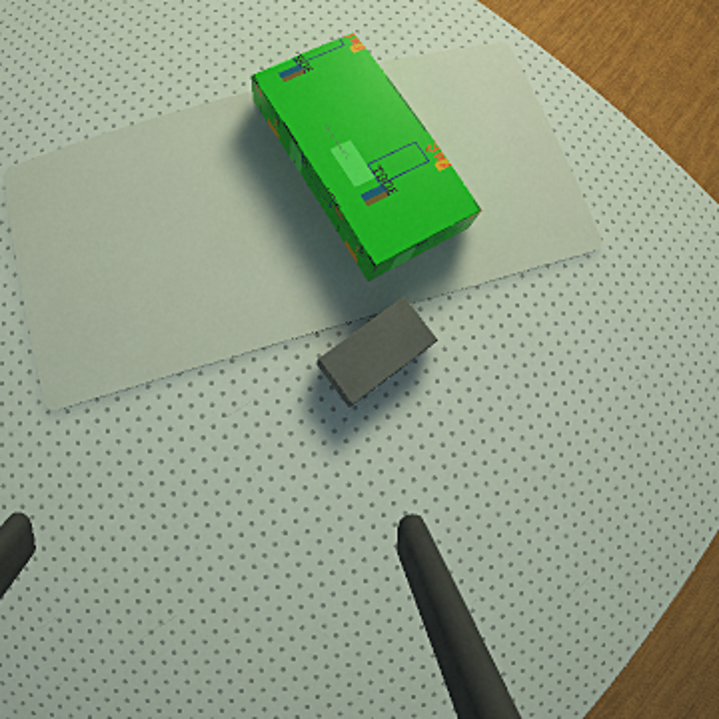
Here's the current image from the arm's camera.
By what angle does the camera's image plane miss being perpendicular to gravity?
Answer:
Around 12 degrees
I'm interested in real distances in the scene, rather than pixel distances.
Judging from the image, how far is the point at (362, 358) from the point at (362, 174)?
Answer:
Around 12.6 cm
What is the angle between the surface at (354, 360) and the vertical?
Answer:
Around 90 degrees
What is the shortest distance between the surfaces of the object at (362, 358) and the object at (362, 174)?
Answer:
Around 2.4 cm
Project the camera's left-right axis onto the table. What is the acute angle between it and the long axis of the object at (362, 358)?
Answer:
Around 37 degrees
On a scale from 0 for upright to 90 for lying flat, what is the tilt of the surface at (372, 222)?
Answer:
Around 90 degrees
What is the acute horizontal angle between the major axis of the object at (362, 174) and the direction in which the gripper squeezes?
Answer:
Around 61 degrees
